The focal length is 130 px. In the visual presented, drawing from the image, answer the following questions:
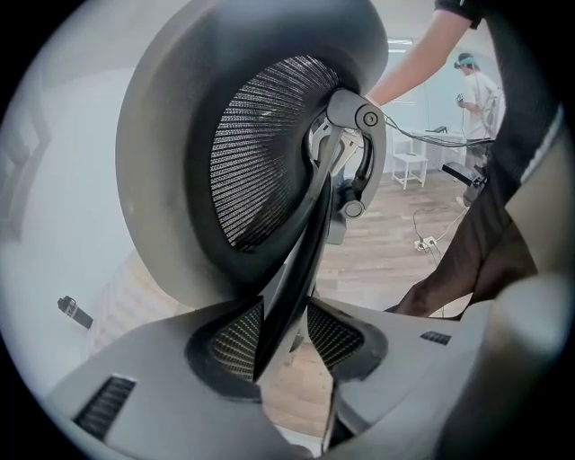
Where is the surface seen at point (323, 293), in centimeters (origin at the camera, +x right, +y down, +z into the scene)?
(27.7, 48.4, 96.2)

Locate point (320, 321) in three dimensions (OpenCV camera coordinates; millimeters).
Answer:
(24, 66, 86)

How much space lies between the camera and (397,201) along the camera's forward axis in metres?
1.391

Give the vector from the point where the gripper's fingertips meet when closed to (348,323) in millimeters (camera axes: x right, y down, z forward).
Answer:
(26, -1, -47)

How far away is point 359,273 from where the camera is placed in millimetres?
969

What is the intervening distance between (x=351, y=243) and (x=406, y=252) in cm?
49.8

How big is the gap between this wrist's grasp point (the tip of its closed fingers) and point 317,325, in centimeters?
3.2

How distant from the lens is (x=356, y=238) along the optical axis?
122.9 centimetres

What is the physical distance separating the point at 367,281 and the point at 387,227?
644mm

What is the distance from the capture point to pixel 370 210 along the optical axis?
1436 millimetres

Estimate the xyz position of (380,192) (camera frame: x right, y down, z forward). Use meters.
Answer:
(1.277, -0.516, 1.618)

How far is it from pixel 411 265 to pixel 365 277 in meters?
0.405

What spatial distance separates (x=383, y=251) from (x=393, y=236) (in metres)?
0.210

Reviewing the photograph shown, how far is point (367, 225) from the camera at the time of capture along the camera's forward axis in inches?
51.26

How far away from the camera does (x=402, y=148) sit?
4.828 feet

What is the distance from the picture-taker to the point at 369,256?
1.045 metres

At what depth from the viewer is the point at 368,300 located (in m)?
0.803

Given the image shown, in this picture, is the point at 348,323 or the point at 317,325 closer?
the point at 348,323

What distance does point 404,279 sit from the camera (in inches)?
31.29

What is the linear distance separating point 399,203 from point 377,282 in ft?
3.646

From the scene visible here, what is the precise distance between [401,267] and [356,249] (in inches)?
16.10
